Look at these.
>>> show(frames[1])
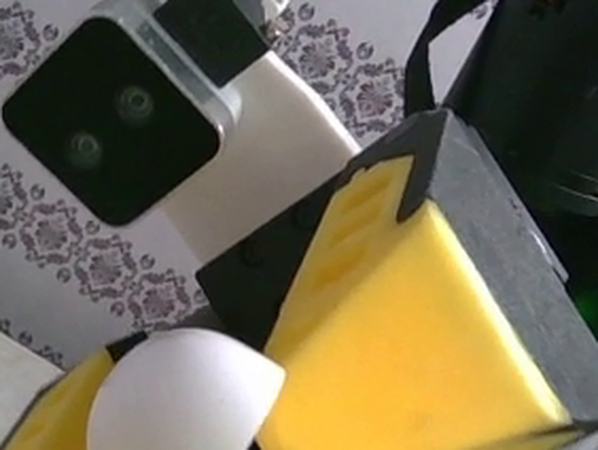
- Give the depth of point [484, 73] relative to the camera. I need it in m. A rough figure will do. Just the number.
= 0.24
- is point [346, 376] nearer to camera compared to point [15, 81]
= Yep.
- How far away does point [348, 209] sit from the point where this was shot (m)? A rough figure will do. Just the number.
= 0.14
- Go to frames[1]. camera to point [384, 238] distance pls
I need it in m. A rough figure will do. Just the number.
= 0.12
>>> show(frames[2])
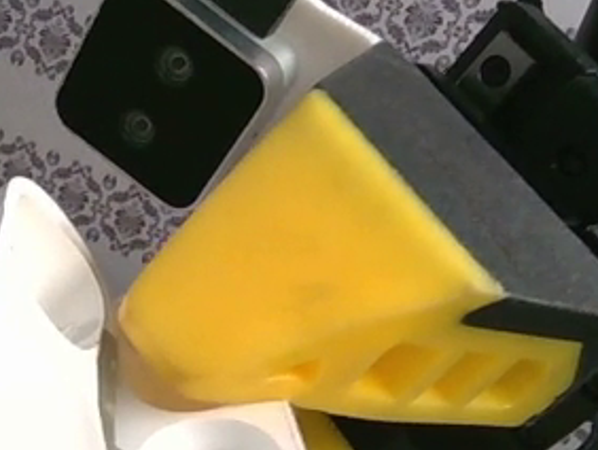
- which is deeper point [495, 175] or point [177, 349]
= point [495, 175]
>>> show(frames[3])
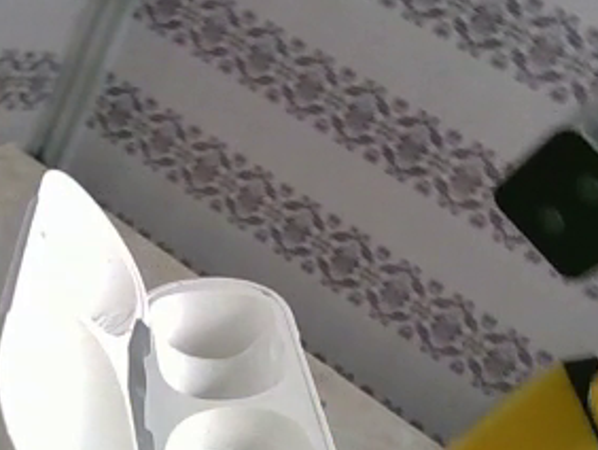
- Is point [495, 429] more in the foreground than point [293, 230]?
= Yep.
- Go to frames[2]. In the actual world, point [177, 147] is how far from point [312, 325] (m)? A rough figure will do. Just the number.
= 0.10
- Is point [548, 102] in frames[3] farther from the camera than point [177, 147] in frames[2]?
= Yep.
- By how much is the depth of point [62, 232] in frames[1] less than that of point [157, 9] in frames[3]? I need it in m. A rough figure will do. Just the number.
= 0.12
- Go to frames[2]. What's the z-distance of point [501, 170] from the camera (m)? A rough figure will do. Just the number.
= 0.12
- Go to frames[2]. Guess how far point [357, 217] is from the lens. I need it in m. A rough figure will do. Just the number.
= 0.09
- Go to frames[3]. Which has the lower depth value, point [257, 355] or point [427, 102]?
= point [257, 355]
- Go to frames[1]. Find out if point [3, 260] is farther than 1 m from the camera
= Nope.
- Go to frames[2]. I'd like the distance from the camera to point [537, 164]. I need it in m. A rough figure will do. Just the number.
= 0.15
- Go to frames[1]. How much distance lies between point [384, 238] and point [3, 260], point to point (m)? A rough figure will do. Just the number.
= 0.72
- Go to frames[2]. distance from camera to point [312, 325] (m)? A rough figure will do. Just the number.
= 0.09
